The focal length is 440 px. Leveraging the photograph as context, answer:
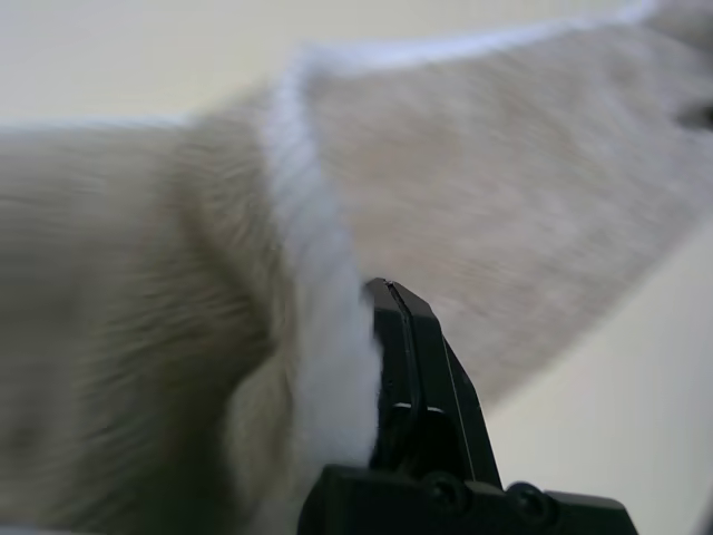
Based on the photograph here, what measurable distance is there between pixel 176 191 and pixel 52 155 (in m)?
0.034

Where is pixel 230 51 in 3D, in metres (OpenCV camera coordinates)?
(-0.044, -0.076, 0.152)

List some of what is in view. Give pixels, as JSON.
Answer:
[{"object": "white edging", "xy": [323, 222]}]

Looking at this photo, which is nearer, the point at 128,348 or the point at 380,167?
the point at 128,348

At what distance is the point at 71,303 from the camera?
4.38 inches

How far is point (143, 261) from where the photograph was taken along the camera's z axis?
0.118 meters

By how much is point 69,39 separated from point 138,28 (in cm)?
2.1

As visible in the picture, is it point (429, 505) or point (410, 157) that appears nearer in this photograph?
point (429, 505)

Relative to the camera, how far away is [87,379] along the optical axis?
0.105 meters

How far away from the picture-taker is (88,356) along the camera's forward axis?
0.107 meters

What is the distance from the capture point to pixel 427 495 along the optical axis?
6.2cm

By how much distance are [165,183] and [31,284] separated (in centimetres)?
4.3

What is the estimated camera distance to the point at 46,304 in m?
0.110

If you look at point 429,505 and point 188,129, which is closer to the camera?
point 429,505

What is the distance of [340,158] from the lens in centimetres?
15.0

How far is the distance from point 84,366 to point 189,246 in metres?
0.039

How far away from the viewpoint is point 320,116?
0.149 meters

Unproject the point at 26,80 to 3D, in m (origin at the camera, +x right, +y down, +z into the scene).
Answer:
(-0.096, -0.055, 0.127)
